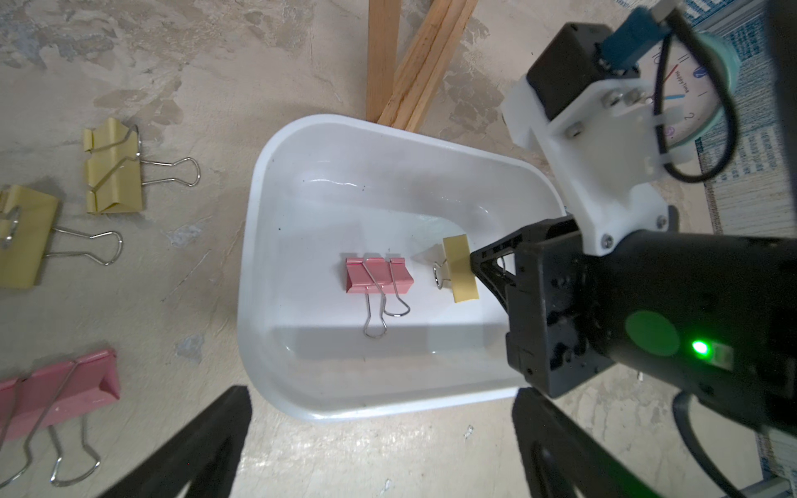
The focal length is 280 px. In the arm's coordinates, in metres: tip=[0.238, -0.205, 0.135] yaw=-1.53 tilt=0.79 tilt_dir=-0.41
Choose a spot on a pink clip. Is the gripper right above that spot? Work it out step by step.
Pink clip: at (358, 281)
Spot straight below the gripper: (320, 352)
Gap right in the image ≈ 0.022 m
Gap up in the image ≈ 0.047 m
Image right, in the arm's axes = (cos(yaw), sin(yaw)) = (cos(-1.53), sin(-1.53)) = (0.041, -0.999)
Image up, in the arm's axes = (-sin(yaw), cos(yaw)) = (0.999, 0.041)
Move = gap right * image right + gap up * image up = 0.022 * (0.041, -0.999) + 0.047 * (0.999, 0.041) = (0.048, -0.020) m
Goal = tip + move = (0.238, -0.205) + (0.048, -0.020) = (0.286, -0.225) m
Distance to move = sqrt(0.048^2 + (-0.020)^2) = 0.052 m
Lined up (within 0.02 m)? 0.052 >= 0.02, so no
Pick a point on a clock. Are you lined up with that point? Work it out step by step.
Clock: at (690, 92)
Spot straight below the gripper: (320, 352)
Gap right in the image ≈ 0.361 m
Gap up in the image ≈ 0.237 m
Image right, in the arm's axes = (cos(yaw), sin(yaw)) = (cos(-1.53), sin(-1.53)) = (0.041, -0.999)
Image up, in the arm's axes = (-sin(yaw), cos(yaw)) = (0.999, 0.041)
Move = gap right * image right + gap up * image up = 0.361 * (0.041, -0.999) + 0.237 * (0.999, 0.041) = (0.252, -0.351) m
Goal = tip + move = (0.238, -0.205) + (0.252, -0.351) = (0.490, -0.556) m
Distance to move = sqrt(0.252^2 + (-0.351)^2) = 0.432 m
Lined up (within 0.02 m)? 0.432 >= 0.02, so no
